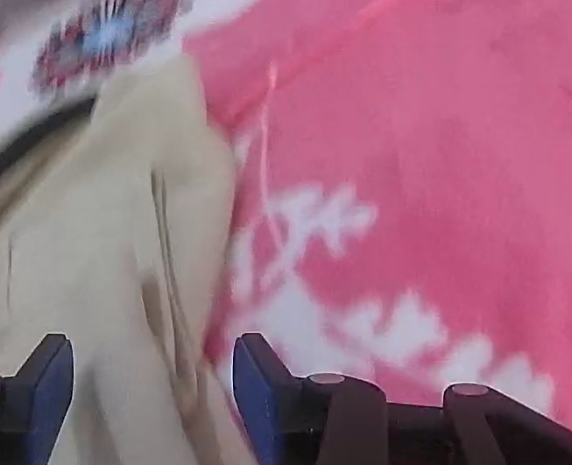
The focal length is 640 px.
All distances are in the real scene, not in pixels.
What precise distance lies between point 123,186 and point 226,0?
20.5 cm

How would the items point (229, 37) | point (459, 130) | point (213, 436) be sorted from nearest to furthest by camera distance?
point (213, 436) → point (459, 130) → point (229, 37)

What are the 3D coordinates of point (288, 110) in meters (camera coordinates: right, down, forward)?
(0.002, -0.051, 0.272)

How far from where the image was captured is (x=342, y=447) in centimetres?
8.1

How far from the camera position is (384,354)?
17.7 cm

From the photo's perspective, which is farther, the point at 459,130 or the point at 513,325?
the point at 459,130

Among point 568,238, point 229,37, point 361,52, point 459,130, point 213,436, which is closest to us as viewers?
point 213,436

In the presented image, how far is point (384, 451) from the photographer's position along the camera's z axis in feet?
0.263

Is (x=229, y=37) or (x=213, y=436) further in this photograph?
(x=229, y=37)

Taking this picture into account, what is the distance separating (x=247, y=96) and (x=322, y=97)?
0.039 m

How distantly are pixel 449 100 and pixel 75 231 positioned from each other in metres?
0.147

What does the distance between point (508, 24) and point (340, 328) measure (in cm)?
16.7

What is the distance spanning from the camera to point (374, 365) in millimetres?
175

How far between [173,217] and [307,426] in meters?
0.122

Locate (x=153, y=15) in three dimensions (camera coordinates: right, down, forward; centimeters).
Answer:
(-8.3, -14.1, 40.2)

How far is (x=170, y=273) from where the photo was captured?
0.187 meters

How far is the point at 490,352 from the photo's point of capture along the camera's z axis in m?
0.167

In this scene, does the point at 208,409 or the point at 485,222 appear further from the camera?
the point at 485,222

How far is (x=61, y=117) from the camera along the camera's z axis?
0.302 m

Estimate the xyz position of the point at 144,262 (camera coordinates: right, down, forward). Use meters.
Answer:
(-0.041, 0.009, 0.190)

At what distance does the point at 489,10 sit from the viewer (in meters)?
0.284

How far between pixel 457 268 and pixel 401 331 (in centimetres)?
2.7

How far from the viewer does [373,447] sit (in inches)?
3.19
